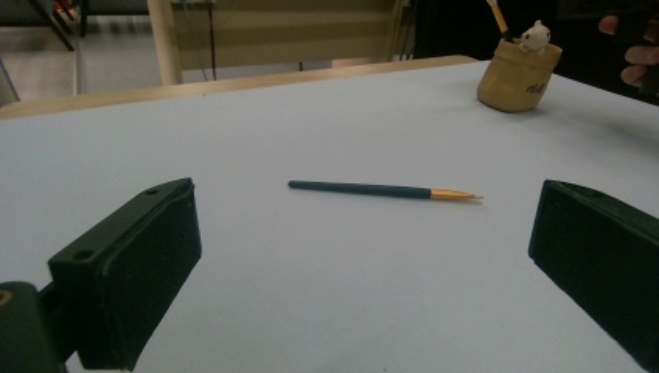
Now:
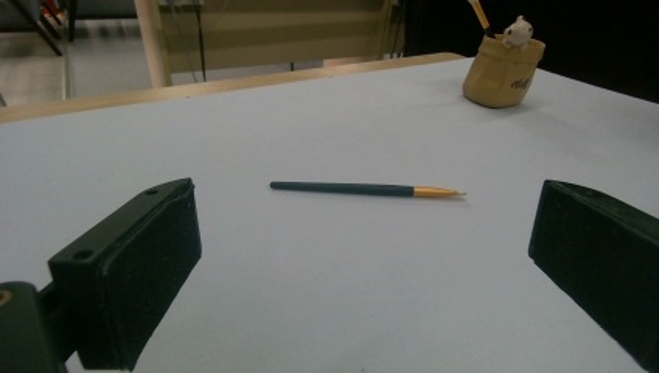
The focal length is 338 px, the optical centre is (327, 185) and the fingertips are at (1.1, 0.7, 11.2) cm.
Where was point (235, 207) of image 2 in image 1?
[246, 206]
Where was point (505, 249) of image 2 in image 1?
[515, 251]
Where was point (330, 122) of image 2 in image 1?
[344, 122]
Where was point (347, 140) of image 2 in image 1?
[361, 141]
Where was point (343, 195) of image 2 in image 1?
[358, 196]
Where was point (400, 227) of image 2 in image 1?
[416, 229]
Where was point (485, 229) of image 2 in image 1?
[502, 233]
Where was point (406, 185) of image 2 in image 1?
[422, 187]
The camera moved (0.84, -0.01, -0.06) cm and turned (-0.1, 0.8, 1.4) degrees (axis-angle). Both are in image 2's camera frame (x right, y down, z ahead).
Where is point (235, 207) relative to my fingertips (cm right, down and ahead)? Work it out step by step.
In image 1: (246, 206)
Lens distortion: small
Without the rotation = (246, 206) rotated by (0.1, -0.8, -1.4) degrees = (242, 208)
Disparity in x = 242 - 235 = 7 px, too small to triangulate
Estimated depth ≈ 23.5 cm
Right of the camera = (x - centre x) × depth / focal length = (235 - 327) × 23.5 / 338 = -6.4 cm
Down from the camera = (y - centre y) × depth / focal length = (207 - 185) × 23.5 / 338 = 1.5 cm
Offset = (right, down, depth) - fingertips = (-6.4, 1.5, 23.5) - (1.1, 0.7, 11.2) = (-7.5, 0.8, 12.3) cm
If I closed now, would that point be between the fingertips? no
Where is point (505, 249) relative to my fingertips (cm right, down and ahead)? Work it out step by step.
In image 1: (515, 251)
Lens distortion: small
Without the rotation = (515, 251) rotated by (0.1, -0.8, -1.4) degrees = (510, 245)
Disparity in x = 510 - 505 = 5 px, too small to triangulate
Estimated depth ≈ 22.2 cm
Right of the camera = (x - centre x) × depth / focal length = (505 - 327) × 22.2 / 338 = 11.7 cm
Down from the camera = (y - centre y) × depth / focal length = (249 - 185) × 22.2 / 338 = 4.2 cm
Offset = (right, down, depth) - fingertips = (11.7, 4.2, 22.2) - (1.1, 0.7, 11.2) = (10.6, 3.5, 11.0) cm
If I closed now, would that point be between the fingertips? no
